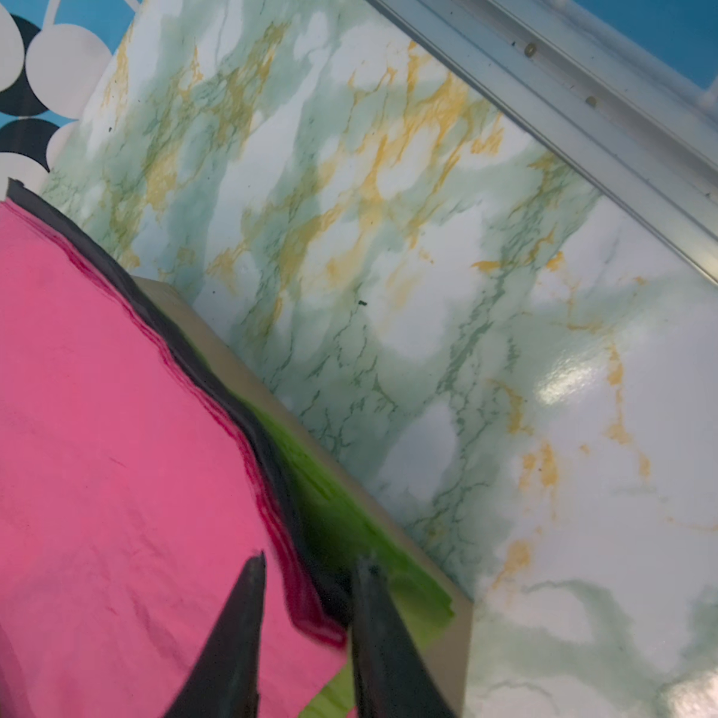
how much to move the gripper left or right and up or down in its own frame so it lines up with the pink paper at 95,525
It's 4 in to the left and 2 in down in the gripper's frame.
